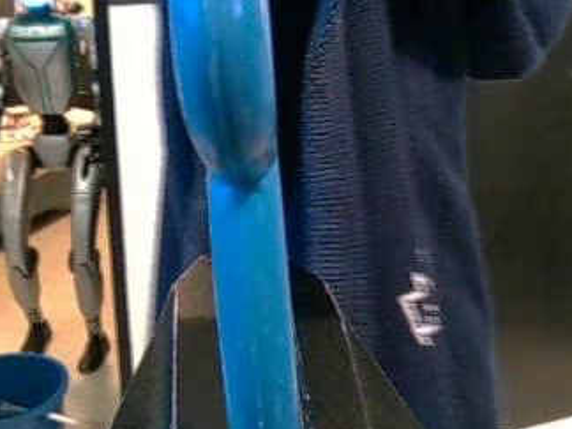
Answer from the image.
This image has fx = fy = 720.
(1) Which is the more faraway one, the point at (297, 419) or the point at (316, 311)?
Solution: The point at (316, 311)
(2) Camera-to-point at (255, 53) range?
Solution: 2.3 inches
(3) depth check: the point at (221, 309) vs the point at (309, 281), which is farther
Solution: The point at (309, 281)
